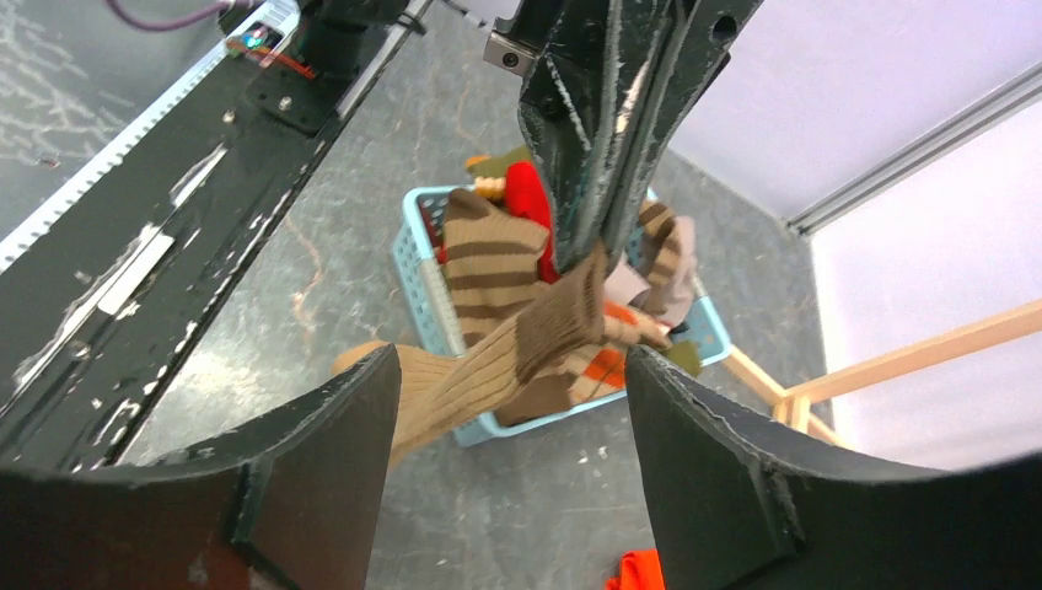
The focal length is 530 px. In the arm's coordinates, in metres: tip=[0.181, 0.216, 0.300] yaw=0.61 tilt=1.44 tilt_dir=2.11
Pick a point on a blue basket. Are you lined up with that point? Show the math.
Blue basket: pixel (431, 310)
Where the gripper would land, going straight down: (311, 507)
Error right in the picture: about 0.048 m
Error up in the picture: about 0.133 m
Picture right, in the arm's axes = (cos(yaw), sin(yaw)) = (cos(0.61), sin(0.61)) = (0.820, 0.573)
Picture up, in the arm's axes = (-sin(yaw), cos(yaw)) = (-0.573, 0.820)
Move = error right * picture right + error up * picture up = 0.048 * (0.820, 0.573) + 0.133 * (-0.573, 0.820) = (-0.037, 0.137) m
Target = tip + move = (0.181, 0.216) + (-0.037, 0.137) = (0.144, 0.353) m
Length of the move = sqrt((-0.037)^2 + 0.137^2) = 0.142 m
Lined up (within 0.02 m)? 0.142 >= 0.02, so no
